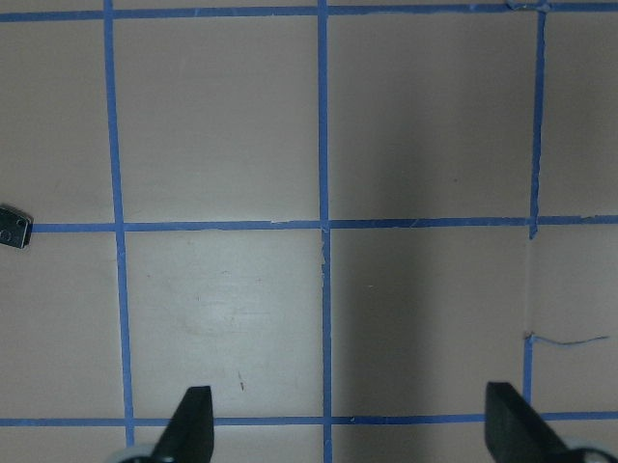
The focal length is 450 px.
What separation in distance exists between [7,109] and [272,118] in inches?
12.01

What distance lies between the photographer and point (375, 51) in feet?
1.651

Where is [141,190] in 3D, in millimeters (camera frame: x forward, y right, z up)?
(520, -198, 50)

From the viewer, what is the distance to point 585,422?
1.791 feet

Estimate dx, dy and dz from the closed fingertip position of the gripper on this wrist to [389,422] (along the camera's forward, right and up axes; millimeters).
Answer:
(386, 83, -173)

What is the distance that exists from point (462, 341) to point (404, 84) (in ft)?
1.016

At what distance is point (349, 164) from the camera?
0.516 meters

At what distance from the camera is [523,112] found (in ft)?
1.670

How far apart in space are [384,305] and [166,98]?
1.142 ft

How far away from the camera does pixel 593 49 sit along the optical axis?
0.501 m

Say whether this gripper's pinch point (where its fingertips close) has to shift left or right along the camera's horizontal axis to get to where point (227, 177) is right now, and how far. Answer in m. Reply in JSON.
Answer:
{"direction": "left", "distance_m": 0.110}

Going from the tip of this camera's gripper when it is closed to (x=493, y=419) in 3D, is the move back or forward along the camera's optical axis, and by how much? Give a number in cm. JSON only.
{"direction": "back", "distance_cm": 2.1}

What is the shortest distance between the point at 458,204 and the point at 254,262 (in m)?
0.247

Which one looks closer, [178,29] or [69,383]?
[178,29]

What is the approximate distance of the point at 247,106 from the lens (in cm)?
51.0

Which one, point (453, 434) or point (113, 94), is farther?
point (453, 434)

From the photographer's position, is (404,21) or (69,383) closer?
(404,21)

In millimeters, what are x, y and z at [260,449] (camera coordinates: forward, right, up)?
(551, -63, -266)

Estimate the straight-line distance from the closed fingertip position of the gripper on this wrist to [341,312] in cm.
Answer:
37.6

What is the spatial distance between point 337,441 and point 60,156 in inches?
18.60

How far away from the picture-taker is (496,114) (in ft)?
1.671

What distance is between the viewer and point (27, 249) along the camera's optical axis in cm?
52.7

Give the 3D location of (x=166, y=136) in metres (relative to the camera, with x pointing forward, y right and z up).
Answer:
(0.514, -0.166, 0.111)

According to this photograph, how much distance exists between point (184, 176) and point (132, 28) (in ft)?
0.569

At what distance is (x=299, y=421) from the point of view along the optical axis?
54.7 centimetres
